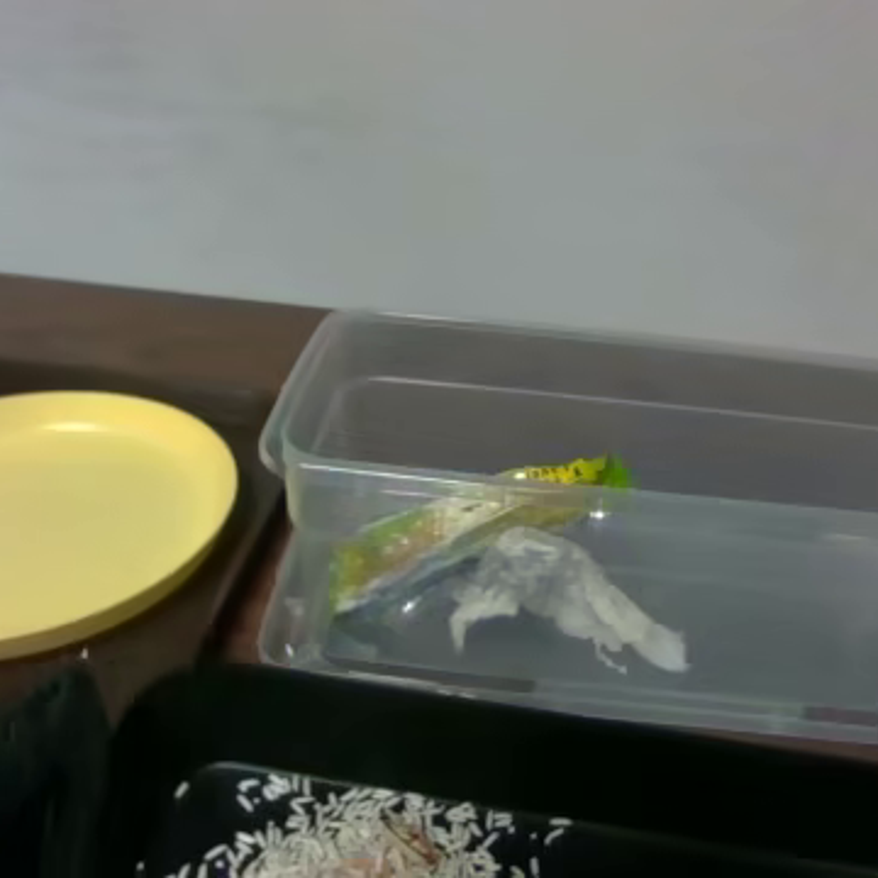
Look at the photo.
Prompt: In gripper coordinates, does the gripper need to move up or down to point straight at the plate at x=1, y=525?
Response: down

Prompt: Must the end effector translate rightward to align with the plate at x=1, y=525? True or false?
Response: false

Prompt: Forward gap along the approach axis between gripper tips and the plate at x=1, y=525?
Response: about 23.4cm

